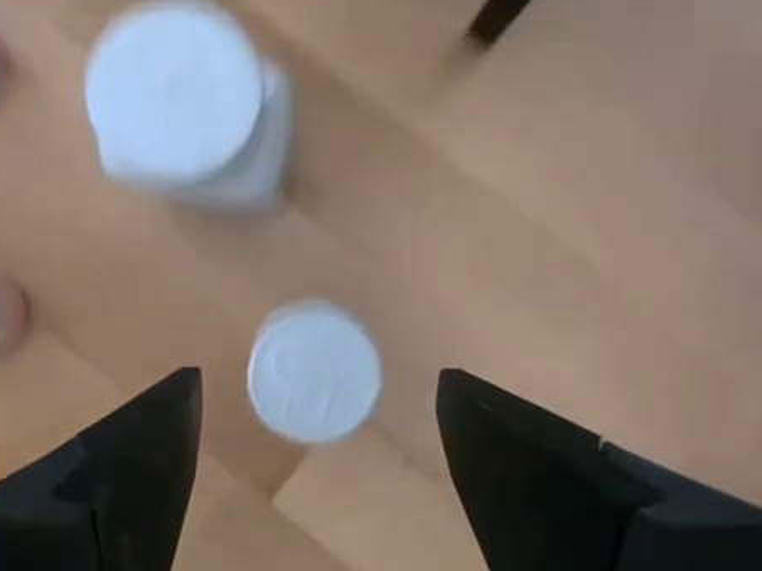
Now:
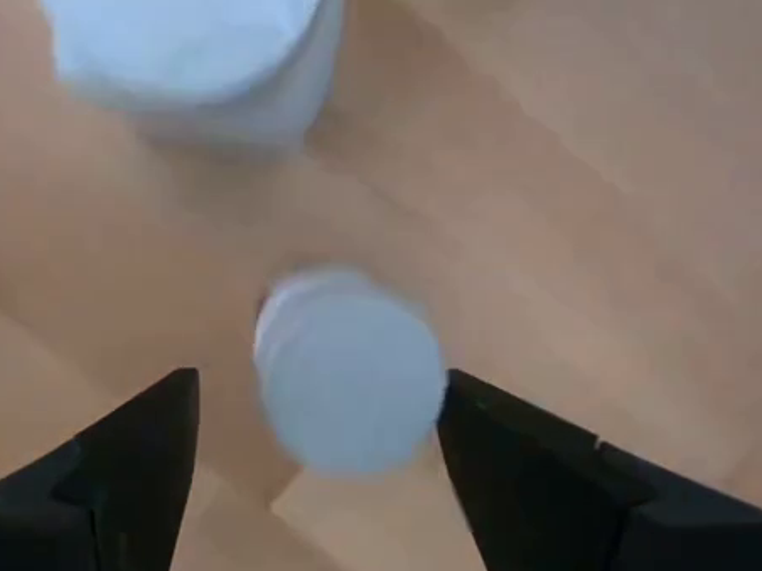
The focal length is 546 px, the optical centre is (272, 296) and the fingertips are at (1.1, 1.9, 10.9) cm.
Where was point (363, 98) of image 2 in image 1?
[334, 168]
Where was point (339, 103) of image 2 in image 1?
[315, 173]
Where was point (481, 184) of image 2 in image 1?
[435, 232]
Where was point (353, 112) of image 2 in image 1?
[327, 179]
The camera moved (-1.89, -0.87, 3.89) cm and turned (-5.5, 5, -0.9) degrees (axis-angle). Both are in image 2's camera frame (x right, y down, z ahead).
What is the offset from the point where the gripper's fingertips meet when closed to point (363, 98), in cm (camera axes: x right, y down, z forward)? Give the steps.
Match in image 1: (334, 168)
Lens distortion: small
Without the rotation = (334, 168) rotated by (5.5, -5, 0.9) degrees = (290, 113)
Shift in x = 290 - 363 = -73 px
Pixels from centre = 290 - 272 = 18 px
Depth = (focal length × move right - pixels from centre × move ahead) / shift = (546 × (-1.89) - 18 × 3.89) / (-73) = (-1031.94 - 70.02) / (-73) = -1101.96 / (-73) = 15.1 cm
Right of the camera = (x - centre x) × depth / focal length = (363 - 272) × 15.1 / 546 = 2.5 cm
Down from the camera = (y - centre y) × depth / focal length = (98 - 296) × 15.1 / 546 = -5.5 cm
From the fingertips = (right, down, depth) - fingertips = (2.5, -5.5, 15.1) - (1.1, 1.9, 10.9) = (1.4, -7.4, 4.2) cm
Between the fingers? no
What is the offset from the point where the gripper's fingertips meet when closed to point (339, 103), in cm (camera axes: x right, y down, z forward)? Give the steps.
Match in image 1: (315, 173)
Lens distortion: small
Without the rotation = (315, 173) rotated by (5.5, -5, 0.9) degrees = (270, 117)
Shift in x = 270 - 339 = -69 px
Pixels from centre = 270 - 272 = -2 px
Depth = (focal length × move right - pixels from centre × move ahead) / shift = (546 × (-1.89) - (-2) × 3.89) / (-69) = (-1031.94 - (-7.78)) / (-69) = -1024.16 / (-69) = 14.8 cm
Right of the camera = (x - centre x) × depth / focal length = (339 - 272) × 14.8 / 546 = 1.8 cm
Down from the camera = (y - centre y) × depth / focal length = (103 - 296) × 14.8 / 546 = -5.2 cm
From the fingertips = (right, down, depth) - fingertips = (1.8, -5.2, 14.8) - (1.1, 1.9, 10.9) = (0.7, -7.1, 3.9) cm
Between the fingers? no
